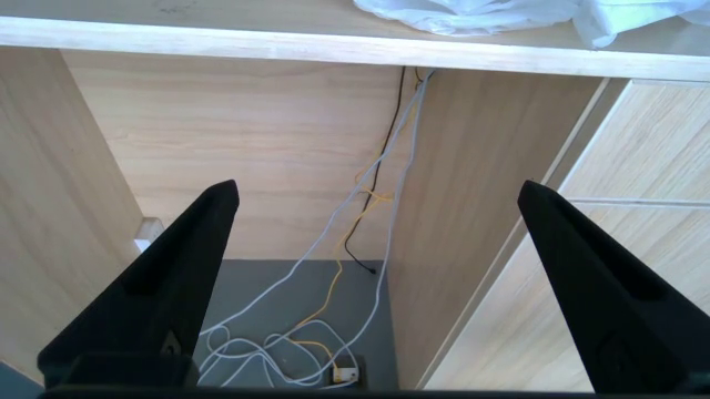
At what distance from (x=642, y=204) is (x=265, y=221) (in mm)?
879

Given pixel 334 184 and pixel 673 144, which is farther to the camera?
pixel 334 184

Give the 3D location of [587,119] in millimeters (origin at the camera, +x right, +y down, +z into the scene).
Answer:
(200, -78, 314)

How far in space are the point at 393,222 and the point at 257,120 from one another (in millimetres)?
465

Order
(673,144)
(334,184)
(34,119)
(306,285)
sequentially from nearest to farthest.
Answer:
(673,144)
(34,119)
(334,184)
(306,285)

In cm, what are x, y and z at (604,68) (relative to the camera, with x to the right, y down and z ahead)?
(18.0, -10.2, 26.3)

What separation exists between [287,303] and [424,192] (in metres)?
0.570

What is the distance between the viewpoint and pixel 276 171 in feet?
3.018

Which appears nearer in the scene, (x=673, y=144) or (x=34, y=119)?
(x=673, y=144)

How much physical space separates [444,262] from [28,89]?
0.779 meters

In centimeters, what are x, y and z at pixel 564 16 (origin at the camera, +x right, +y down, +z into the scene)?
(15.0, -13.9, 26.1)

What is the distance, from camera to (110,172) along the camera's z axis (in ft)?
2.794

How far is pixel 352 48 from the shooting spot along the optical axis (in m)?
0.245

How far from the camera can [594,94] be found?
0.302 m

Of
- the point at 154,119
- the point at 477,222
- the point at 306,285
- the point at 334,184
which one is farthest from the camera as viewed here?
the point at 306,285

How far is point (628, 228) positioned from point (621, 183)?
9.0 centimetres

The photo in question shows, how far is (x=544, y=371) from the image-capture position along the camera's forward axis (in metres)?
0.718

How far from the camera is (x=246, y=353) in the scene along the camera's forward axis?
1.002m

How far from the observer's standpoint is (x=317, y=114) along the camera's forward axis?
803mm

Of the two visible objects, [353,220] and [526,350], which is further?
[353,220]

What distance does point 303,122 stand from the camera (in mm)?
817

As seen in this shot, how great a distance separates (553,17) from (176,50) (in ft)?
0.864

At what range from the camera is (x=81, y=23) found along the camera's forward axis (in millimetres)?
230
